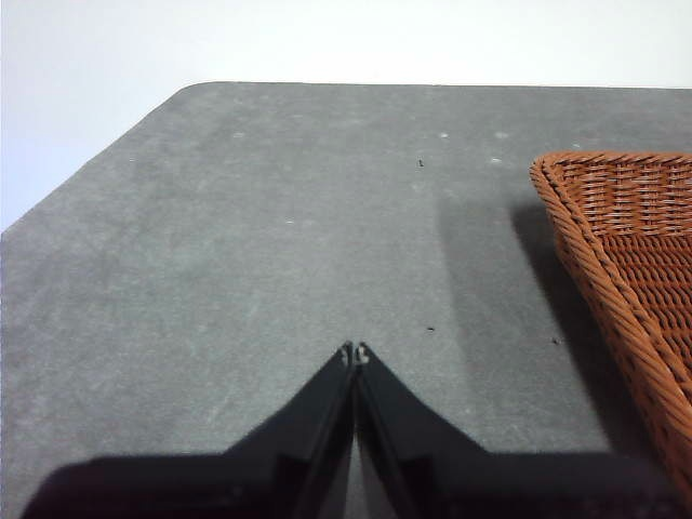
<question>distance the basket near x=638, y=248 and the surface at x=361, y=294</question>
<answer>205 millimetres.</answer>
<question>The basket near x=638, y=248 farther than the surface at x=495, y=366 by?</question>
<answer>81 millimetres.</answer>
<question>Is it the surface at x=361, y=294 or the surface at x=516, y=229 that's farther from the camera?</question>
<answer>The surface at x=516, y=229.</answer>
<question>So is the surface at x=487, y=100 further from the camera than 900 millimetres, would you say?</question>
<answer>No.</answer>
